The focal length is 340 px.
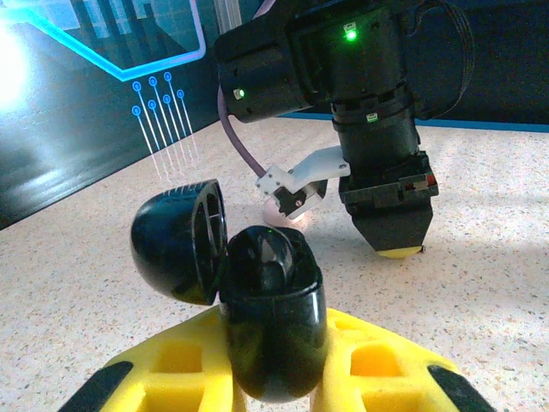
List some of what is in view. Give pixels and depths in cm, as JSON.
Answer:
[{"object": "charging case", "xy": [274, 300], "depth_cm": 5.5}]

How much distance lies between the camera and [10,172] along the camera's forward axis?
47.1 cm

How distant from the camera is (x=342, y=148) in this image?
0.260 meters

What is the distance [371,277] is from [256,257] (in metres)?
0.252

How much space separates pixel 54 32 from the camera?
48.6 centimetres

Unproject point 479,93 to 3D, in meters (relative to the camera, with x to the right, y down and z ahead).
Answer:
(0.343, -0.187, 0.554)

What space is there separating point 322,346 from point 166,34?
27.98 inches

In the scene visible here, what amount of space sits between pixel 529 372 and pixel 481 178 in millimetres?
256

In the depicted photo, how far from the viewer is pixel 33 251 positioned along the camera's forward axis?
408 millimetres

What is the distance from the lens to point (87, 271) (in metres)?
0.358

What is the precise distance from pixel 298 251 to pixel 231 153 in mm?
537

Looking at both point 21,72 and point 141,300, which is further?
point 21,72

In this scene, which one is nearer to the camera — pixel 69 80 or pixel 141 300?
pixel 141 300

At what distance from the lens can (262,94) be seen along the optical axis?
0.240 metres

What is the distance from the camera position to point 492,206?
1.151 ft

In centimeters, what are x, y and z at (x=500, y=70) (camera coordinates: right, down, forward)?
(35.8, -21.3, 52.3)

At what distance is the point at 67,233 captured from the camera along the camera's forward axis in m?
0.435

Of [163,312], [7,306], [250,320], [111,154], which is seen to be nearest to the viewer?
[250,320]
